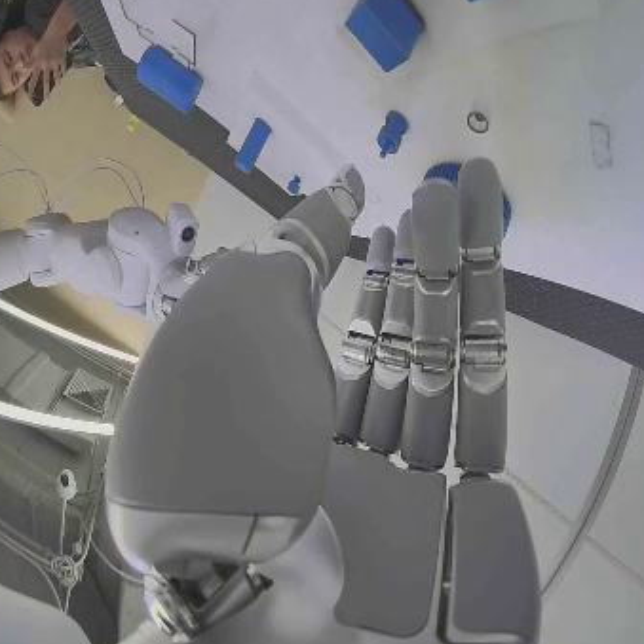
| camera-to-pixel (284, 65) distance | 12.5 centimeters. |
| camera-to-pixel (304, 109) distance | 15.8 centimeters. |
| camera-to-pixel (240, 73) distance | 15.0 centimeters. |
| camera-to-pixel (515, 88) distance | 6.5 centimeters. |
